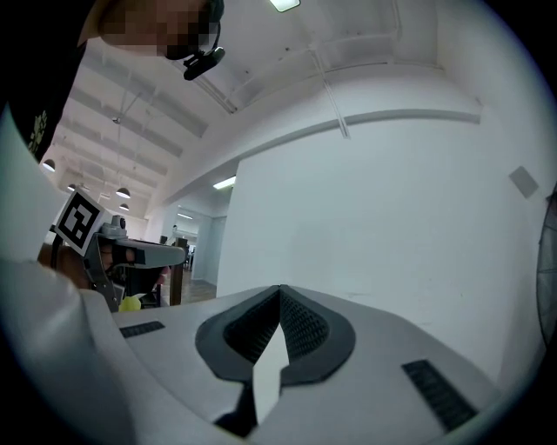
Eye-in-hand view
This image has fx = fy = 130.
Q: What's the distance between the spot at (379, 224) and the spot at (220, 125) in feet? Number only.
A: 8.8
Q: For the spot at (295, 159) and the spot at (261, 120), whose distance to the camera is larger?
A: spot at (261, 120)
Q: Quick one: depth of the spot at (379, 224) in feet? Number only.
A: 1.8
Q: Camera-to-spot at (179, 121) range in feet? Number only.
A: 6.4
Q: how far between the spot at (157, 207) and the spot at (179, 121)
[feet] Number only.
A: 10.2
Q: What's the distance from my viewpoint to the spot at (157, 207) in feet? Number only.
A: 11.7
